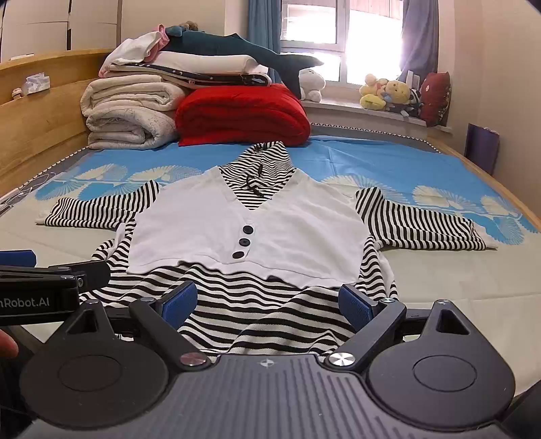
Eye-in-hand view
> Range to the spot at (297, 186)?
25.3 inches
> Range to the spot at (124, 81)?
38.1 inches
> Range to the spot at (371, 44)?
70.3 inches
